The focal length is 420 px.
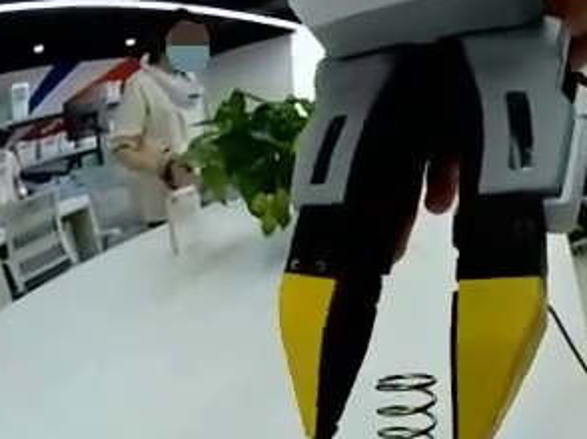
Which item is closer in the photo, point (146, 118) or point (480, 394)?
point (480, 394)

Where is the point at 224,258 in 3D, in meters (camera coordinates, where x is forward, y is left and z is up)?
(0.908, 0.151, -0.079)

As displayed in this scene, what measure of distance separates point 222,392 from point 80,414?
19.2 centimetres

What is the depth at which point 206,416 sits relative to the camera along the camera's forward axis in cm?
39.6

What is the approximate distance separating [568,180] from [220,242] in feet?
3.255

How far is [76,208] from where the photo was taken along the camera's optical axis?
2.917m

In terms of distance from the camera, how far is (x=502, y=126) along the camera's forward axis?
102mm

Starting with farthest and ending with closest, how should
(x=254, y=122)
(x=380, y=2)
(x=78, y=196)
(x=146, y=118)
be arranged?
(x=78, y=196) → (x=146, y=118) → (x=254, y=122) → (x=380, y=2)

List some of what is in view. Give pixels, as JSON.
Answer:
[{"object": "coiled wire spring", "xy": [410, 430]}]

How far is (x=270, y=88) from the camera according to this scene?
636.2cm

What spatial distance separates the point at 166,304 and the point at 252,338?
24.2cm

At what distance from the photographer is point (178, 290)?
769 millimetres

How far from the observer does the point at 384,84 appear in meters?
0.133

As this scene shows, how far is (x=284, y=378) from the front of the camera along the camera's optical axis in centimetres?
43.9

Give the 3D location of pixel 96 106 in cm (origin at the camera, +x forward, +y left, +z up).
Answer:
(395.7, 209.0, 121.2)

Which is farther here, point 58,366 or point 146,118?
point 146,118

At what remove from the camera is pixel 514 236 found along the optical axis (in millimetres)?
90
